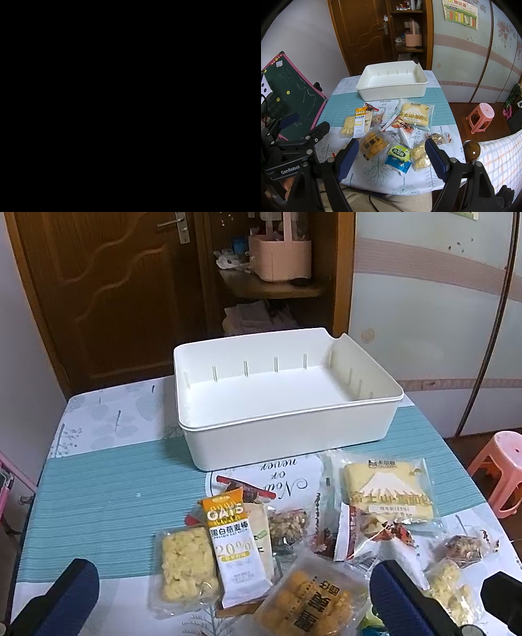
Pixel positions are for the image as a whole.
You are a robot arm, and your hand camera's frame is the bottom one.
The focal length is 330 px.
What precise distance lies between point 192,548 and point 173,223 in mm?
1401

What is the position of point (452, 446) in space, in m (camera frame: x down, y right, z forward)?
(0.082, 0.974, 1.441)

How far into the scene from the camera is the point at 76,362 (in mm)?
1511

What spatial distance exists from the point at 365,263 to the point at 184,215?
0.830 m

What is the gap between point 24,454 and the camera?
3.636ft

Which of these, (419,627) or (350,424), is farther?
(350,424)

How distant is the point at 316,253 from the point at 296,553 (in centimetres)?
95.7

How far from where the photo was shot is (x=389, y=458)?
0.454m

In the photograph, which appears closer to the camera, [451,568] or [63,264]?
[451,568]

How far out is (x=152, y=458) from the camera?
1.506 feet

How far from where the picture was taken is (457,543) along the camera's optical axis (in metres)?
0.307

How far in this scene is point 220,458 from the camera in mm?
421

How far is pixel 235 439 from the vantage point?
0.403 metres

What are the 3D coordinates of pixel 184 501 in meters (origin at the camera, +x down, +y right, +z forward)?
(0.099, -0.097, 0.398)

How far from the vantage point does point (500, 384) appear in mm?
1303

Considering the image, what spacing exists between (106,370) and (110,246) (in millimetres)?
670

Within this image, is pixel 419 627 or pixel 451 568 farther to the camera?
pixel 451 568
